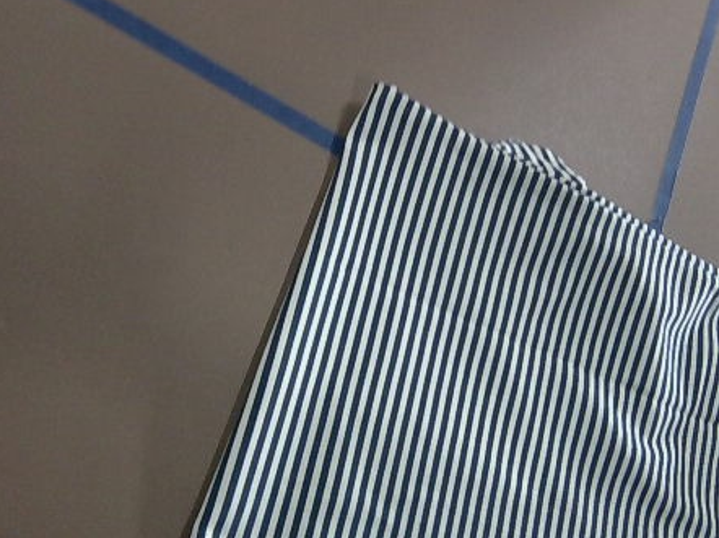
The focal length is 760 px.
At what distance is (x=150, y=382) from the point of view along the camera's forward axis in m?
0.31

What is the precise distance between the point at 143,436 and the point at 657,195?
29.9 centimetres

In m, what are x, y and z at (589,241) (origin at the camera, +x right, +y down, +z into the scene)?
(0.115, -0.014, 0.373)

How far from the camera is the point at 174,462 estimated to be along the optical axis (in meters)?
0.30

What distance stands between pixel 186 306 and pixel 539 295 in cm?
16.7

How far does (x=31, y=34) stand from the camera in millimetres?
329

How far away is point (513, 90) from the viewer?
40.3cm

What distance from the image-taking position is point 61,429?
29.3 centimetres

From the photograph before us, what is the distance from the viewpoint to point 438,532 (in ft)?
1.06

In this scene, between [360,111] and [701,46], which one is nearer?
[360,111]

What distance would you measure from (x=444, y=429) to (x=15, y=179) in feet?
0.68

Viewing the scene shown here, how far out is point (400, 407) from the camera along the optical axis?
0.33 metres

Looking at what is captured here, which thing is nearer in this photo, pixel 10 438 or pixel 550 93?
pixel 10 438

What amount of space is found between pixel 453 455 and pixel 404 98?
0.553 ft

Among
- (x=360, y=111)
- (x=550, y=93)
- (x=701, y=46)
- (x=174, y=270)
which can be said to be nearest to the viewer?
(x=174, y=270)

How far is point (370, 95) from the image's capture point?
36.5cm

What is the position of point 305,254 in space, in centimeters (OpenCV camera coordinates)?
(-2.4, -0.6, 34.0)

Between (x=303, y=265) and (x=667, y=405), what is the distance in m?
0.20

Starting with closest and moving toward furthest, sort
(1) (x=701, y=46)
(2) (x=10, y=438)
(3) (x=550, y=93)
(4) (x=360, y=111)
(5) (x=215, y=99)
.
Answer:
(2) (x=10, y=438) → (5) (x=215, y=99) → (4) (x=360, y=111) → (3) (x=550, y=93) → (1) (x=701, y=46)

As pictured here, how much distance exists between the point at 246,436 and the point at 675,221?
0.876 feet

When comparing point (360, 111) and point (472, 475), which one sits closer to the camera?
point (472, 475)

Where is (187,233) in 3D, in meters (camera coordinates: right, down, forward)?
(-0.072, -0.015, 0.328)

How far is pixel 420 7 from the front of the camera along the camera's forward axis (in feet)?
1.30
